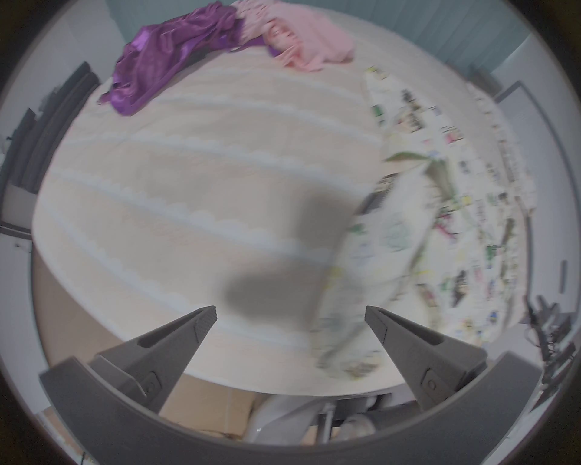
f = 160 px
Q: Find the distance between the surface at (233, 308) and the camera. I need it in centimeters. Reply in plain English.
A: From the viewpoint of this photo, the surface at (233, 308) is 12.1 centimeters away.
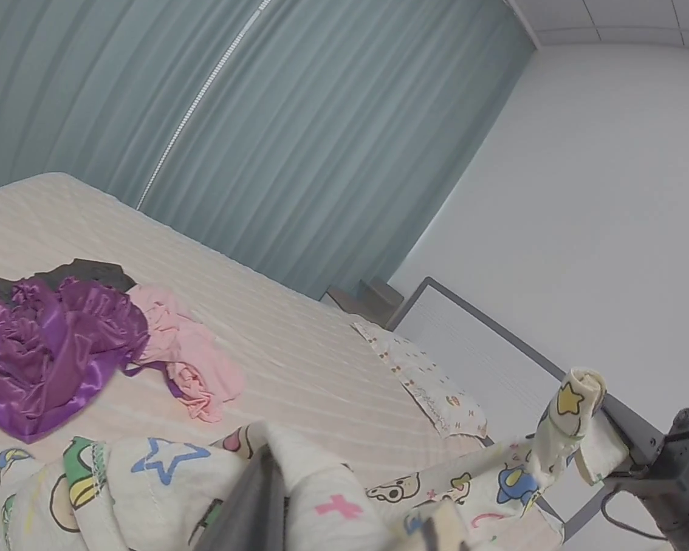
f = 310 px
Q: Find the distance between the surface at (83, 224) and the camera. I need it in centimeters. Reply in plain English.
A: From the viewpoint of this photo, the surface at (83, 224) is 71.1 centimeters away.
